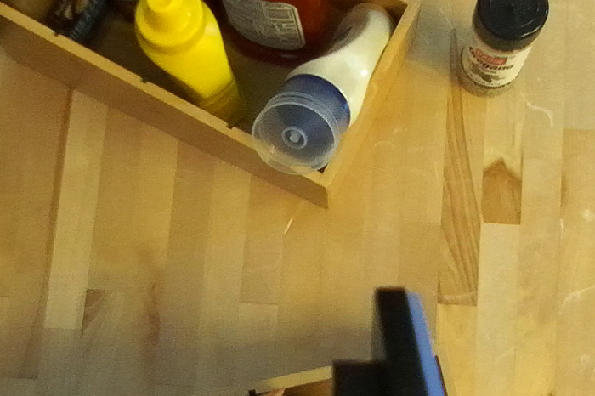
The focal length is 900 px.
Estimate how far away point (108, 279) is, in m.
0.65
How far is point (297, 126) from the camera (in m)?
0.55
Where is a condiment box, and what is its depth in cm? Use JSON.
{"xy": [107, 70], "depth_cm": 57.2}
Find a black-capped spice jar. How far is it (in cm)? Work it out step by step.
Pixel: (509, 13)
Edge pixels: (472, 20), (530, 46)
Apparent span = sqrt((530 - 472)^2 + (46 - 20)^2) = 64 px
Real span ≈ 4.0 cm
Distance = focal length * real span / apparent span = 900 * 4.0 / 64 = 56.2 cm
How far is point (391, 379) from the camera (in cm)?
12.1
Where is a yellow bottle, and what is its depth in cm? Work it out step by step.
Pixel: (180, 38)
Edge pixels: (169, 74), (219, 31)
Apparent span = sqrt((219 - 169)^2 + (74 - 31)^2) = 66 px
Real span ≈ 3.9 cm
Distance = focal length * real span / apparent span = 900 * 3.9 / 66 = 53.2 cm
